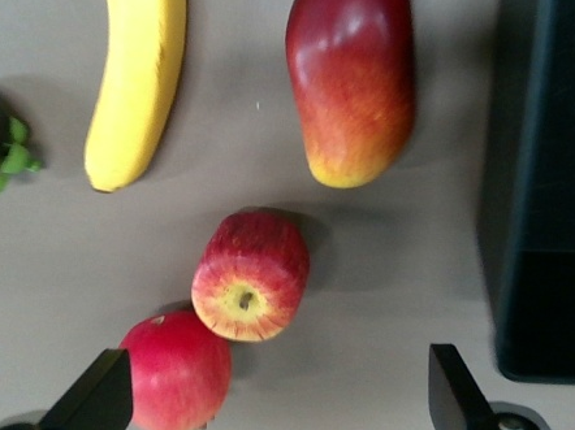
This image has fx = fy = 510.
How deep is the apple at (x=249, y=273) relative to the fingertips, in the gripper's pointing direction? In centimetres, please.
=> Counting only the direction the gripper points, the apple at (x=249, y=273) is ahead of the jaw tips by 11.0 cm.
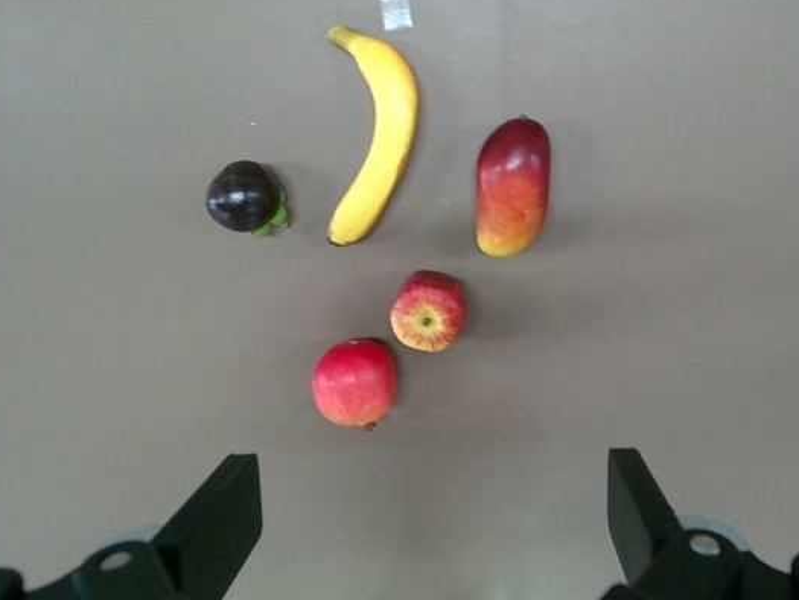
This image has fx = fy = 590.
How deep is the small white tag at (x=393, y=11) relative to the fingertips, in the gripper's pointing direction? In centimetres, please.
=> Counting only the direction the gripper points, the small white tag at (x=393, y=11) is ahead of the jaw tips by 36.7 cm.
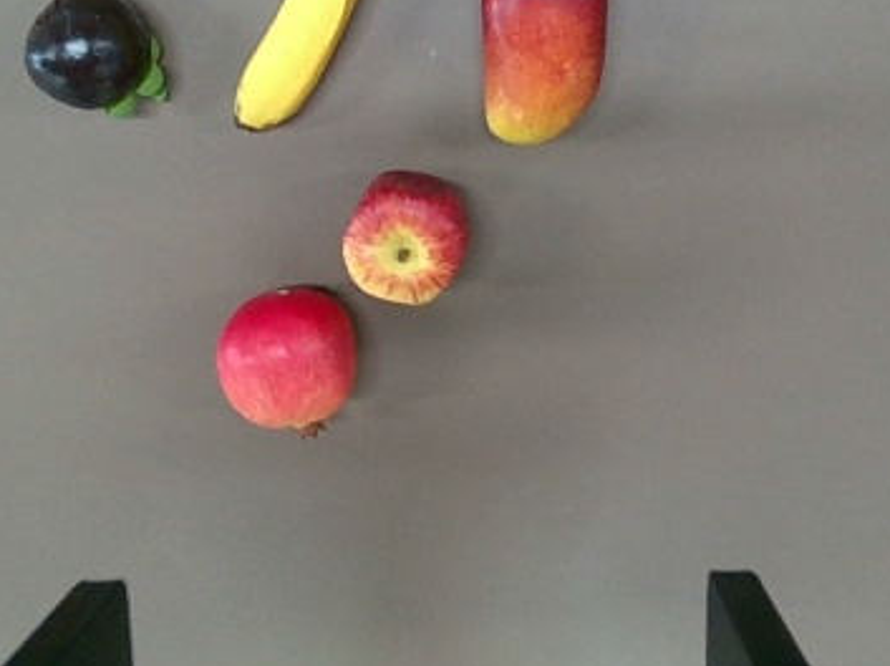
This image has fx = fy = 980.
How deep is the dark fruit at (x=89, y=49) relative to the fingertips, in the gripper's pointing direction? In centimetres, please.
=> Counting only the direction the gripper points, the dark fruit at (x=89, y=49) is ahead of the jaw tips by 33.9 cm.
